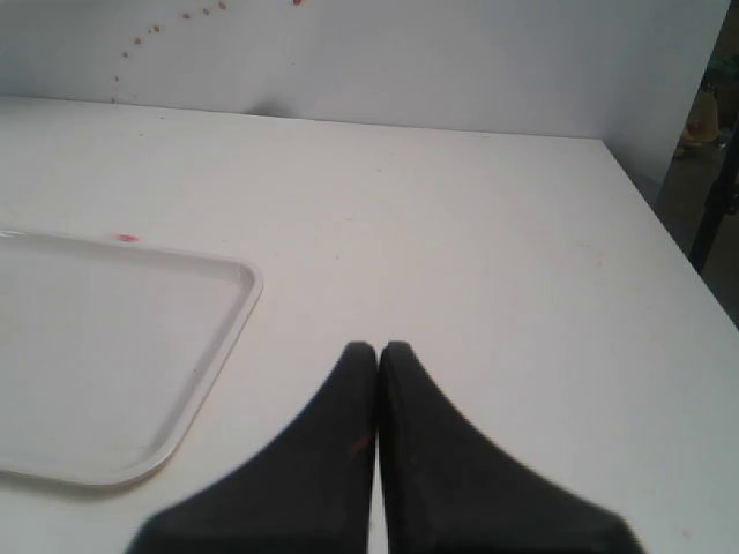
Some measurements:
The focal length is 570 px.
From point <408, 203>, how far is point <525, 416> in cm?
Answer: 26.1
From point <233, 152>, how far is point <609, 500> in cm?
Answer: 48.4
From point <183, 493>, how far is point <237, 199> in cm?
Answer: 30.6
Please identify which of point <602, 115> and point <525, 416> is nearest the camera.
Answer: point <525, 416>
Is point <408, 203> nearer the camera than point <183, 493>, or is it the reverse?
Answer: point <183, 493>
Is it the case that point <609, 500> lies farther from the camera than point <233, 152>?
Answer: no
